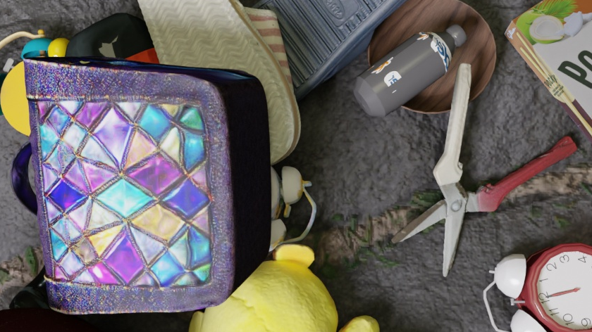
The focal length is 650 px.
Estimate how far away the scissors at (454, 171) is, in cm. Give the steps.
Edge pixels: (467, 64), (443, 275)
True size across the line of sight ≈ 19.8 cm
Size in the image = √((467 - 443)² + (275 - 64)²) = 212 px
Distance from the camera = focal length · true size / size in the image = 650 · 19.8 / 212 = 60.7 cm
